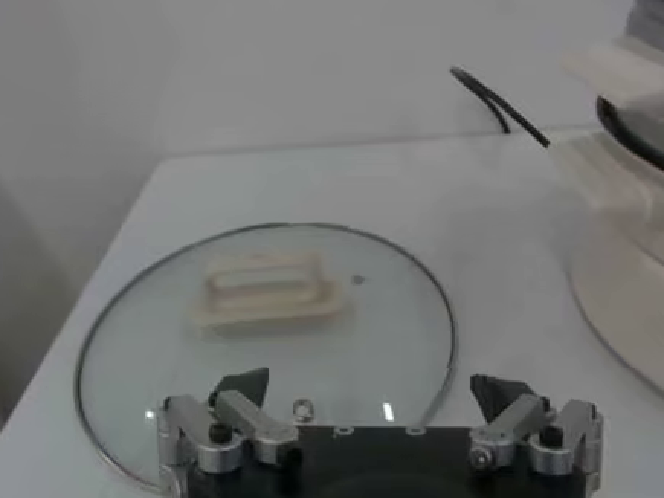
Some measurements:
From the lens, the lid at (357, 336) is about 37cm away.
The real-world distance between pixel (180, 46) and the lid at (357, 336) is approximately 41cm.
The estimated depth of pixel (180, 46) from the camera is 58cm.
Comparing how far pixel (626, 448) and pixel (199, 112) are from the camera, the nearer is pixel (626, 448).
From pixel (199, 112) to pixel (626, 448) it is 56cm.
